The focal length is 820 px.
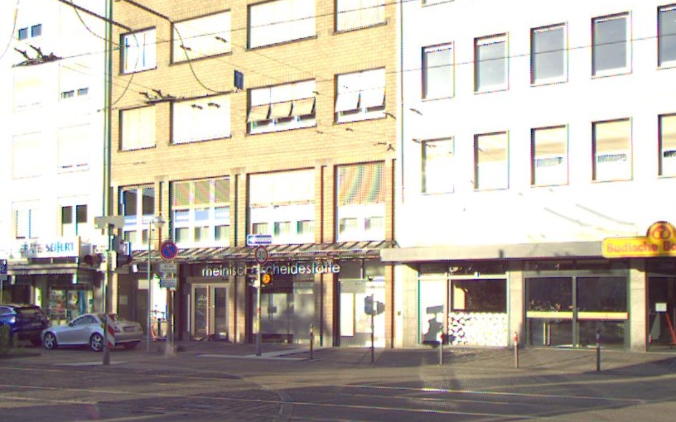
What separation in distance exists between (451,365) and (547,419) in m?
8.17

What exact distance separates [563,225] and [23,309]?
19274mm

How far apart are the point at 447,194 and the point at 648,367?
405 inches

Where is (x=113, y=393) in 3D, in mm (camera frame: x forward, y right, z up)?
(11670, -3314, -2590)

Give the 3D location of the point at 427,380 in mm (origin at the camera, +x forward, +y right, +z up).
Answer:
(14034, 1516, -2805)

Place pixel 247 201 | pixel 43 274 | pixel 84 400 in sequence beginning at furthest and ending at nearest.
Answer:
pixel 43 274
pixel 247 201
pixel 84 400

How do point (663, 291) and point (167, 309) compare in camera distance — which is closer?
point (663, 291)

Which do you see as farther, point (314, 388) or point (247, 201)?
point (247, 201)

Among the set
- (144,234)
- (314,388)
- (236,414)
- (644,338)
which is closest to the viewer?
(236,414)

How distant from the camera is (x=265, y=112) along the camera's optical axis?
3107cm

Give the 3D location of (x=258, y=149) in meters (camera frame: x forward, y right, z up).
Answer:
(30.80, -3.04, 2.22)

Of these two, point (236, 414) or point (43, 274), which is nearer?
point (236, 414)

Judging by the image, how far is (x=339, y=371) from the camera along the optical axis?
1546cm

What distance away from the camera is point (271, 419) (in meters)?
9.32

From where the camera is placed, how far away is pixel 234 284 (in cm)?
3092

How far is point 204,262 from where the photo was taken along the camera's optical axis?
31.6 meters

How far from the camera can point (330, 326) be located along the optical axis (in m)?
29.0

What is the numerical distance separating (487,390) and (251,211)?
19.6 metres

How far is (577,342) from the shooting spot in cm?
2399

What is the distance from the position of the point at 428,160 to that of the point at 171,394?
1819 cm

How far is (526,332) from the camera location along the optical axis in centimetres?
2640

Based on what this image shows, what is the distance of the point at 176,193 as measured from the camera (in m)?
32.7

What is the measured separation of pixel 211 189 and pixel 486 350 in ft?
45.0
